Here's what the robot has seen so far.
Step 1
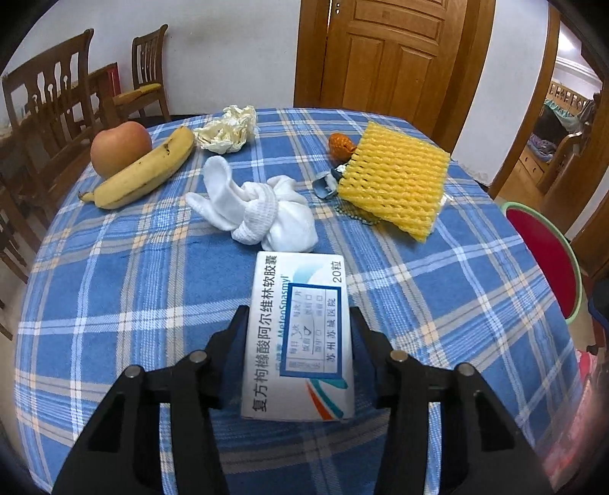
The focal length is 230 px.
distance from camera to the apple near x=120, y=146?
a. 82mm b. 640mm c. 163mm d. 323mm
c
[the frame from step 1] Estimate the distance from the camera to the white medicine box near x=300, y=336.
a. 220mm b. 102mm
b
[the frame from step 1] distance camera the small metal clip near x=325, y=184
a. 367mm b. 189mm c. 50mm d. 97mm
b
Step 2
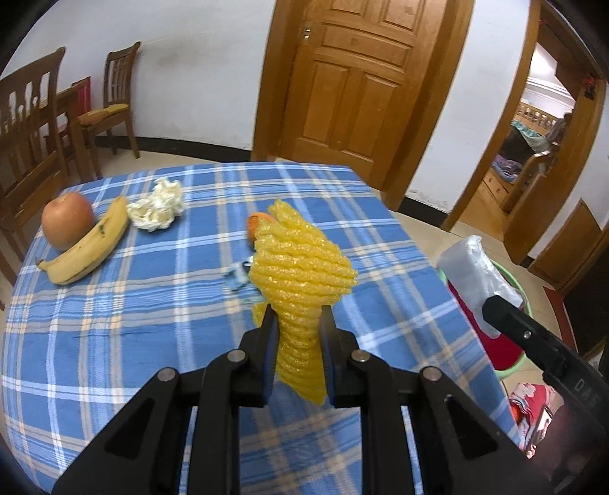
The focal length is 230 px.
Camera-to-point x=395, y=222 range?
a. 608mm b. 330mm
b
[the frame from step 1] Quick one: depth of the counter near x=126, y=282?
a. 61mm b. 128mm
b
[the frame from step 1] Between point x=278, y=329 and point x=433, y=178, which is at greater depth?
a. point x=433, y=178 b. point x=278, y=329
a
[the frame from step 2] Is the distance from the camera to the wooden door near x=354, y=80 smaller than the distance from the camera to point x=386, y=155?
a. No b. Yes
b
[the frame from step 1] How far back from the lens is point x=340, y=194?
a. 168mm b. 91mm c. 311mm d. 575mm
a
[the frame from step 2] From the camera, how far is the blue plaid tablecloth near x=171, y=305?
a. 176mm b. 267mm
a
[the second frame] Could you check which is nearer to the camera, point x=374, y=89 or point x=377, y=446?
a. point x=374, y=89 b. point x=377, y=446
b
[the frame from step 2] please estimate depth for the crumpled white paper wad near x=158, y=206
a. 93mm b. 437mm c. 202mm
c
